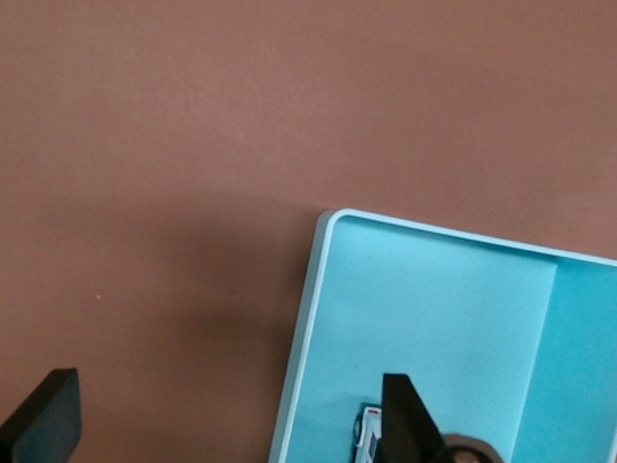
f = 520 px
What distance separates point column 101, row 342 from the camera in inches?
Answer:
~17.2 inches
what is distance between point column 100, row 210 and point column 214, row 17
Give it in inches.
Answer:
~7.5 inches
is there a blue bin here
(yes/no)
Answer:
yes
